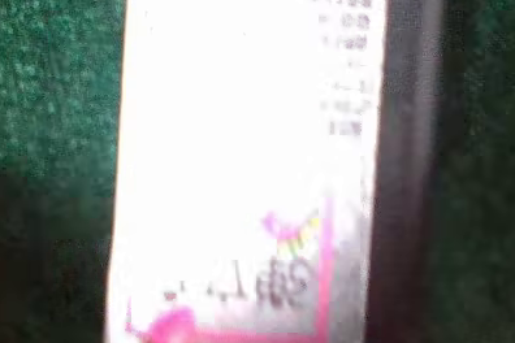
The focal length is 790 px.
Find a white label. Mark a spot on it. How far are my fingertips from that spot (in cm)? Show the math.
Where the fingertips would meet: at (243, 248), depth ~ 12.4 cm
White label: at (254, 68), depth ~ 9.6 cm
Ahead = object depth - fingertip depth = 9.6 - 12.4 = -2.8 cm
Right of the fingertips ~ 0.1 cm
Down from the fingertips ~ -2.9 cm
Distance = sqrt(ahead**2 + right**2 + down**2) = sqrt((-2.8)**2 + 0.1**2 + (-2.9)**2) = 4.0 cm
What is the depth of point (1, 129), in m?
0.138
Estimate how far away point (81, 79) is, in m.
0.138
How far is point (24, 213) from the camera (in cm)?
13.9
